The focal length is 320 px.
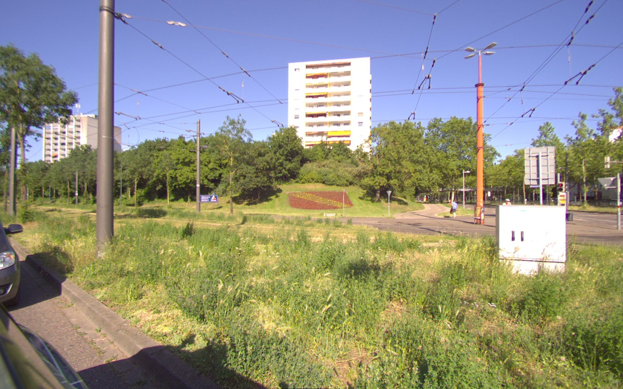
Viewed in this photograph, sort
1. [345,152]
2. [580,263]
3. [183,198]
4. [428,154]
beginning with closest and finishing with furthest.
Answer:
[580,263], [183,198], [345,152], [428,154]

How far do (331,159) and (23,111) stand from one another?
4870 cm

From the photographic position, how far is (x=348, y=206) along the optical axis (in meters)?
44.7

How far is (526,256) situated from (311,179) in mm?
48244

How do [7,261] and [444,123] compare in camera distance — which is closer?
[7,261]

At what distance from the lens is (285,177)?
54.7 metres

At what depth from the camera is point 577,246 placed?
6.38m

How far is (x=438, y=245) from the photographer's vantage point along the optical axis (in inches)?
426

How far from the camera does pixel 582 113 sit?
44386 millimetres

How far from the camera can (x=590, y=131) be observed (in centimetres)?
4427

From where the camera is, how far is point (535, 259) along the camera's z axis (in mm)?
6311

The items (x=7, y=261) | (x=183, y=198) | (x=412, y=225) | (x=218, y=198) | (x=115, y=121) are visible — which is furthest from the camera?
(x=183, y=198)

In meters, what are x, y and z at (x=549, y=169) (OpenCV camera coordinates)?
(21.59, -2.04, 28.73)

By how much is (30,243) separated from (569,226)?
524 inches

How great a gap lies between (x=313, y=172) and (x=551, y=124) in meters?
40.3

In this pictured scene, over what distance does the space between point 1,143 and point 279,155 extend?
3548 cm

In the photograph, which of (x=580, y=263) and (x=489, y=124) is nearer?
(x=580, y=263)

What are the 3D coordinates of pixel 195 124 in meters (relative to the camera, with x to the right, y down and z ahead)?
(-9.78, -5.86, 28.46)

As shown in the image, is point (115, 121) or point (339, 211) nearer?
point (115, 121)

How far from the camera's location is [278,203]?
47.2m

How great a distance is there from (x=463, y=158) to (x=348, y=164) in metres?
34.2

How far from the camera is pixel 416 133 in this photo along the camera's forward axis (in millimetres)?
74275

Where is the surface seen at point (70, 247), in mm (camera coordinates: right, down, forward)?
(-5195, 1161, 7111)
